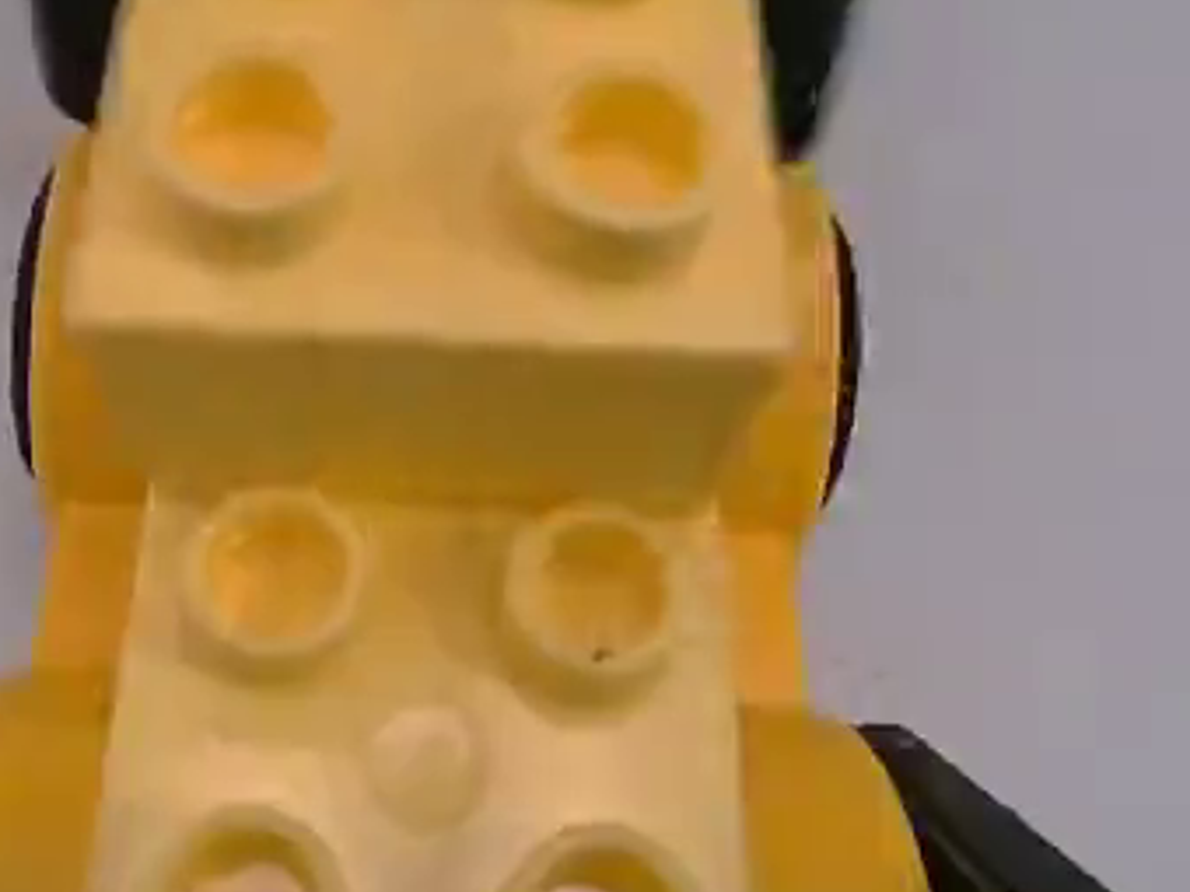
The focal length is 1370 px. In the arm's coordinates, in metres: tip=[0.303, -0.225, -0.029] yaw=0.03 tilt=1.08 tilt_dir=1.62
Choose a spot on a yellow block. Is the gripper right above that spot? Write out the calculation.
Yellow block: pixel (432, 57)
Where the gripper would land: (404, 809)
Gap right in the image ≈ 0.003 m
Gap up in the image ≈ 0.024 m
Image right, in the arm's axes = (cos(yaw), sin(yaw)) = (cos(0.03), sin(0.03)) = (1.000, 0.030)
Image up, in the arm's axes = (-sin(yaw), cos(yaw)) = (-0.030, 1.000)
Move = gap right * image right + gap up * image up = 0.003 * (1.000, 0.030) + 0.024 * (-0.030, 1.000) = (0.002, 0.024) m
Target = tip + move = (0.303, -0.225) + (0.002, 0.024) = (0.305, -0.201) m
Length of the move = sqrt(0.002^2 + 0.024^2) = 0.024 m
Lined up (within 0.02 m)? 0.024 >= 0.02, so no
